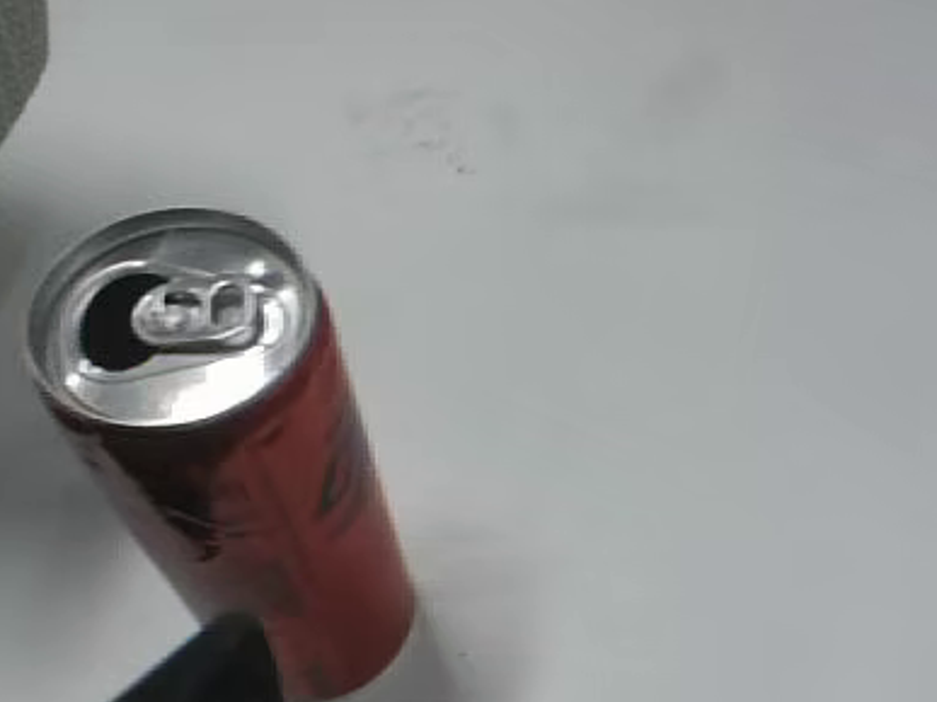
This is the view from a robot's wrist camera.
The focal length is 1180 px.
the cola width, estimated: 2 inches.
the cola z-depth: 9 inches.
